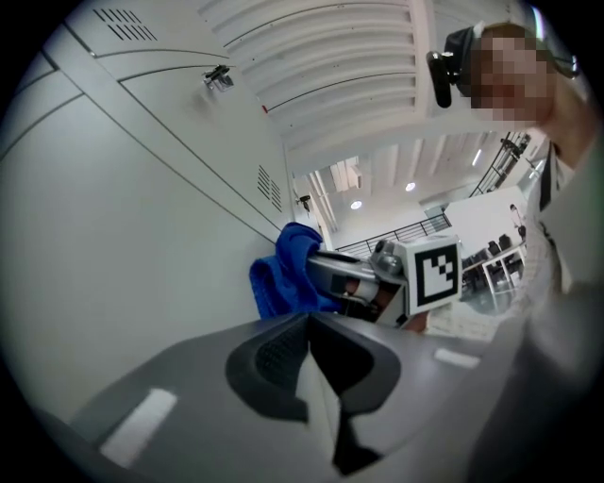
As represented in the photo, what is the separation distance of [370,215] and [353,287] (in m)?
6.409

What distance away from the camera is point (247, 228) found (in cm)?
13.5

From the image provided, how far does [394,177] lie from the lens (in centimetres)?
459.8

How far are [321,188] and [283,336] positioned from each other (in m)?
4.981

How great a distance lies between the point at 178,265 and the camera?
62mm

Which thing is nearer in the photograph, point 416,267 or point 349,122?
point 416,267

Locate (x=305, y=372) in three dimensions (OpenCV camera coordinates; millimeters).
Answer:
(3, 157, 136)

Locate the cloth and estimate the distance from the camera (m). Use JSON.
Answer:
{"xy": [282, 278], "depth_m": 0.129}

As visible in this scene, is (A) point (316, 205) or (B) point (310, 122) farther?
(A) point (316, 205)

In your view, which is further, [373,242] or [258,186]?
[373,242]

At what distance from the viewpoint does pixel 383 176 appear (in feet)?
14.897

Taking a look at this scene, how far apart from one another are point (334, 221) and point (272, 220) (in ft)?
20.367

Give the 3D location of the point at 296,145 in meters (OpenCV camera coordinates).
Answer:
(-0.070, -1.088, 1.427)

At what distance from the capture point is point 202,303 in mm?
68

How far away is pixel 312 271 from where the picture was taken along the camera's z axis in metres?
0.150

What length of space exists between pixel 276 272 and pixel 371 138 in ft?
5.501

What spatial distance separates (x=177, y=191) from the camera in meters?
0.070

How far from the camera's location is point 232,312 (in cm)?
8.6
